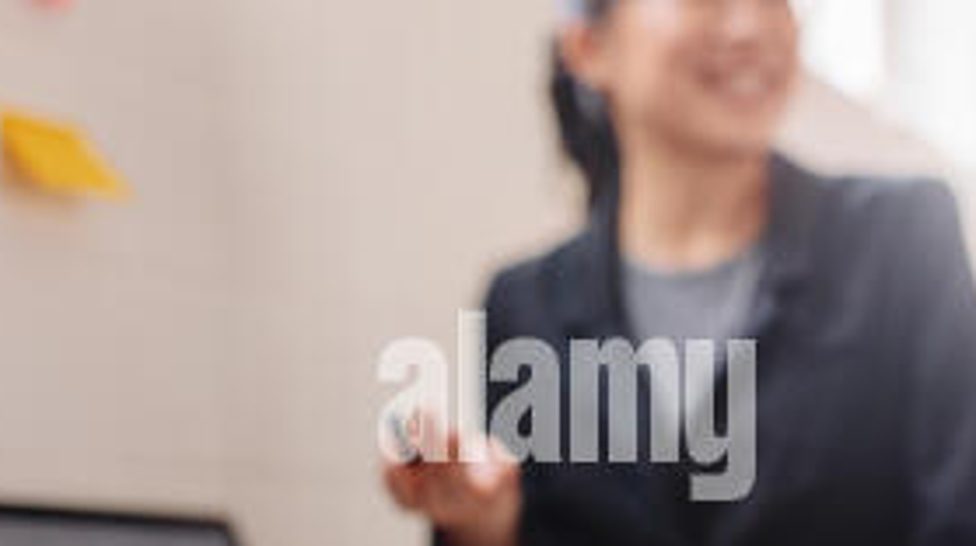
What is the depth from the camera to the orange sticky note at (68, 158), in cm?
99.0
